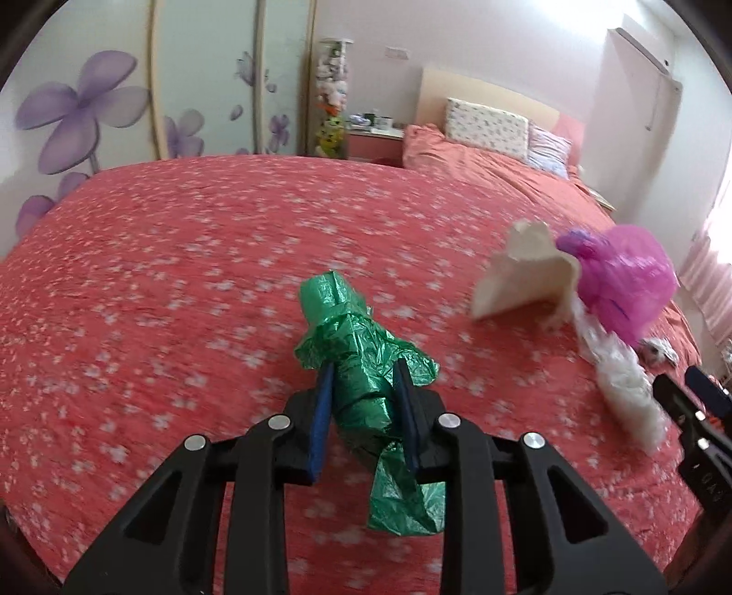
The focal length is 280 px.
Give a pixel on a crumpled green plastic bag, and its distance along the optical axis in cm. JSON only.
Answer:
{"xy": [362, 362], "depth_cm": 11.5}

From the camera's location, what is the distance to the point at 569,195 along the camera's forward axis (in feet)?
4.58

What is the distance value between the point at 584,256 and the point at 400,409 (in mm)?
230

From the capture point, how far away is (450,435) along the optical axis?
71 mm

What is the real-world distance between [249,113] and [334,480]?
1647 mm

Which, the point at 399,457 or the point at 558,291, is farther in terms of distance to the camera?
the point at 558,291

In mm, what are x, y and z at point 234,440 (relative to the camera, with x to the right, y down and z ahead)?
(-41, 44, 74)

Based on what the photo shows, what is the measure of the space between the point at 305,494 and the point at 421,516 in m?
0.06

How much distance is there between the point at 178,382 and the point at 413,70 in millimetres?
2366

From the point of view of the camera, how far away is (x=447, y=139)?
1.68 metres

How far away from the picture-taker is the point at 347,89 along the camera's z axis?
1.77 metres

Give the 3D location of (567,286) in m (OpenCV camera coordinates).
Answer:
(0.133, -0.009, 0.151)

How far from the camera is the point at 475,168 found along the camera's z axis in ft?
4.43

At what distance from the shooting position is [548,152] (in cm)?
165.5

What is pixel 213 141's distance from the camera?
0.99 meters

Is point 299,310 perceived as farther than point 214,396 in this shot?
Yes

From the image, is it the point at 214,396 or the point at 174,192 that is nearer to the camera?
the point at 214,396

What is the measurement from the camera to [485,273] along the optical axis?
0.22 m
